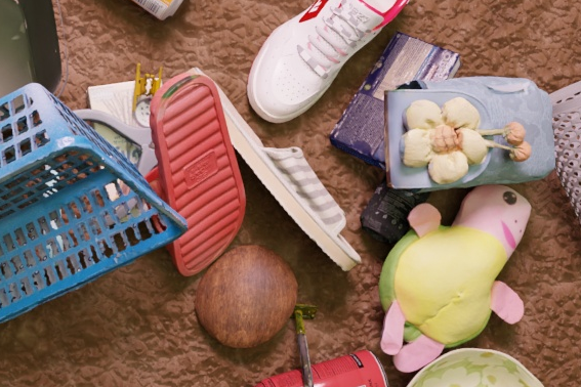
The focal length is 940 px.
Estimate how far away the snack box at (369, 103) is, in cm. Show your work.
Edges: (432, 44), (357, 158)
Actual size parallel to the image plane ≈ 15.0 cm
Size in the image = √((432 - 357)² + (158 - 44)²) = 136 px
Depth = focal length × actual size / size in the image = 940 × 15.0 / 136 = 103.7 cm
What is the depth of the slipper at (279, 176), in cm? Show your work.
Edges: (213, 83), (359, 262)
Actual size parallel to the image plane ≈ 24.5 cm
Size in the image = √((359 - 213)² + (262 - 83)²) = 231 px
Depth = focal length × actual size / size in the image = 940 × 24.5 / 231 = 99.7 cm
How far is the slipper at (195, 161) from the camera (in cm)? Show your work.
Edges: (167, 81), (216, 259)
Actual size parallel to the image plane ≈ 18.7 cm
Size in the image = √((216 - 167)² + (259 - 81)²) = 185 px
Depth = focal length × actual size / size in the image = 940 × 18.7 / 185 = 95.0 cm
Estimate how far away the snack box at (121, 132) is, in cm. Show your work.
Edges: (87, 89), (153, 147)
Actual size parallel to the image plane ≈ 9.4 cm
Size in the image = √((153 - 87)² + (147 - 89)²) = 88 px
Depth = focal length × actual size / size in the image = 940 × 9.4 / 88 = 100.4 cm
